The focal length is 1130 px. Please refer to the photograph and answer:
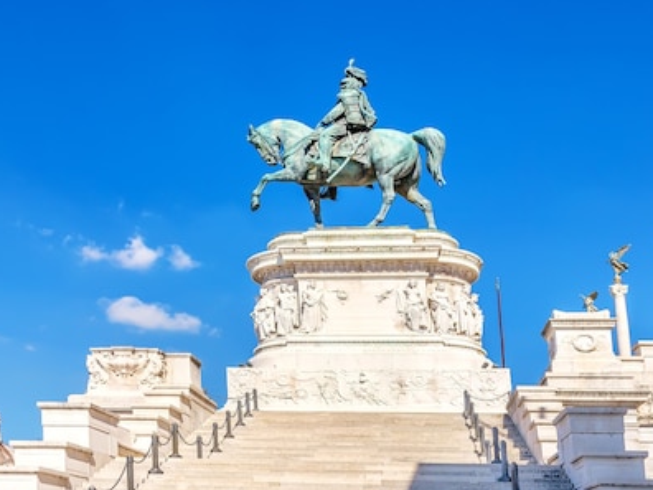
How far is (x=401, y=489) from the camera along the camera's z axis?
1953cm

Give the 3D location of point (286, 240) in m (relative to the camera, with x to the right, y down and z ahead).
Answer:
(-1.23, -0.15, 34.50)

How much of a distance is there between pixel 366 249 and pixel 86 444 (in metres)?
12.7

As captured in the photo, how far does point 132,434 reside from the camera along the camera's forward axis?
2585 cm

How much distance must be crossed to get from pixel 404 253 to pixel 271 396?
19.2 feet

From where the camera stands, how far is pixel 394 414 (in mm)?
27438

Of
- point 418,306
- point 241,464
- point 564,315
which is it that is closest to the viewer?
point 241,464

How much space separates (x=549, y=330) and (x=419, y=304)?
5473 mm

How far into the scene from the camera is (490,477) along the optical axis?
20035 mm

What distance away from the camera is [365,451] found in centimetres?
2251

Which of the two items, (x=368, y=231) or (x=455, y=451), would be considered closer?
(x=455, y=451)

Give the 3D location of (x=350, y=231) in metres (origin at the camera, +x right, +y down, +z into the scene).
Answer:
(0.72, -0.40, 33.81)

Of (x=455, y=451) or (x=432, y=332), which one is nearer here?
(x=455, y=451)

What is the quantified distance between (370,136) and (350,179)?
149 centimetres

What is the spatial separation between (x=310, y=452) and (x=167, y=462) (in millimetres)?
2837

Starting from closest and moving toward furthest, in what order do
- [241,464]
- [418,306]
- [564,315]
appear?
[241,464], [564,315], [418,306]

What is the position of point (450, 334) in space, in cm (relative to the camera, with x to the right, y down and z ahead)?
(365, 261, 3314)

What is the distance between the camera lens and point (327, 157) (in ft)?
115

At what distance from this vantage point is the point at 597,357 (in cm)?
2735

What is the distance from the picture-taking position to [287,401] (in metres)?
31.1

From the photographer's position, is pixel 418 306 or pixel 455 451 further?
pixel 418 306

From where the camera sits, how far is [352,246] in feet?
110

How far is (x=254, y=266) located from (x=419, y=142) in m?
6.68
